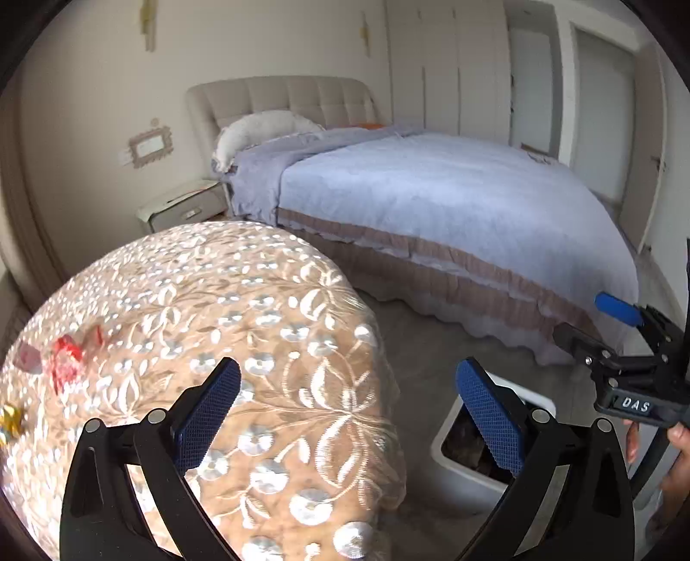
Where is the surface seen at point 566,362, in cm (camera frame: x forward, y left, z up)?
(62.1, -72.2, -24.2)

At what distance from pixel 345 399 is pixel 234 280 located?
0.20 m

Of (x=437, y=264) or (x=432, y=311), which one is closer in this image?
(x=437, y=264)

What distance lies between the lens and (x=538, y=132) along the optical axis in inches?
95.80

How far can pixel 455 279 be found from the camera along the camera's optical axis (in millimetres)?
775

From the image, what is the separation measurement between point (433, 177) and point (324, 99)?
1.73 metres

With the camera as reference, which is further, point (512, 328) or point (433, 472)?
point (512, 328)

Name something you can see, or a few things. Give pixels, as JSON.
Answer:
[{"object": "lace-covered table", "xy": [267, 345]}]

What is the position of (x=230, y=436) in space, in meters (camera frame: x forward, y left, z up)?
(0.150, 0.080, -0.102)

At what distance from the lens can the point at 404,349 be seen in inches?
33.66

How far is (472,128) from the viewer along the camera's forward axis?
95.29 inches

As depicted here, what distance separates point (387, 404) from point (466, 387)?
0.278 feet

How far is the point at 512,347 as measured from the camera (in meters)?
0.76

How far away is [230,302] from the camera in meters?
0.27

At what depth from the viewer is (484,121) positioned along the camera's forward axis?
2269 mm

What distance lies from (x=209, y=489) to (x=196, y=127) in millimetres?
1717

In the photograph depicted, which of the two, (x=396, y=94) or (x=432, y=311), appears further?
(x=396, y=94)

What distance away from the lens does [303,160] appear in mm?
1066
